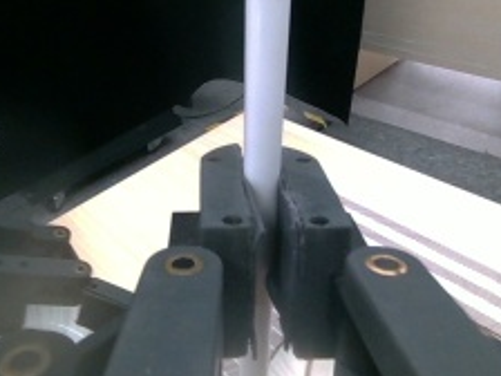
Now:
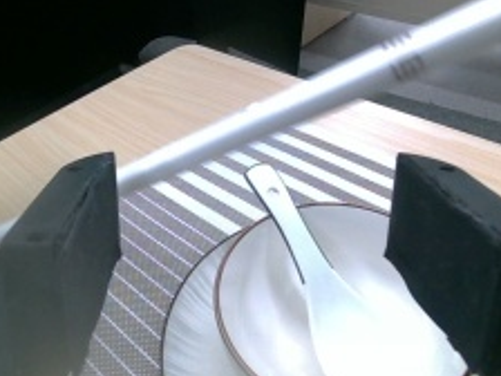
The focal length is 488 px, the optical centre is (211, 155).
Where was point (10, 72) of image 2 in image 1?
[71, 115]
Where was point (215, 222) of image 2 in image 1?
hidden
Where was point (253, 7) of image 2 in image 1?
[306, 56]
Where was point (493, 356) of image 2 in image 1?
on the gripper
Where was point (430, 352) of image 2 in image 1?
out of view
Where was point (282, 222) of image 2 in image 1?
hidden
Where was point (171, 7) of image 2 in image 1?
[224, 53]
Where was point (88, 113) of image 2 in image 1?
[161, 178]
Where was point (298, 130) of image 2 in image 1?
[364, 206]
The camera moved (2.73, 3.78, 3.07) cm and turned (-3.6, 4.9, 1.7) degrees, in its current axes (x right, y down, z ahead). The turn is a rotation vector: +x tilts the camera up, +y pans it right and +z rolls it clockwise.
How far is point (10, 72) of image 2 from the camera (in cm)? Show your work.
Same point in image 1: (71, 115)
Lens distortion: small
Corrected for the turn = (71, 115) rotated by (3.6, -4.9, -1.7) degrees = (22, 87)
Disparity in y = 87 - 72 = 15 px
Pixels from centre = 87 - 155 = -68 px
Depth = (focal length * move down - pixels from centre * move ahead) / disparity = (488 * 3.78 - (-68) * 3.07) / 15 = (1844.64 - (-208.76)) / 15 = 2053.4 / 15 = 136.9 cm
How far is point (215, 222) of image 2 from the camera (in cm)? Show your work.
Same point in image 1: hidden, so can't triangulate
Depth ≈ 36.6 cm
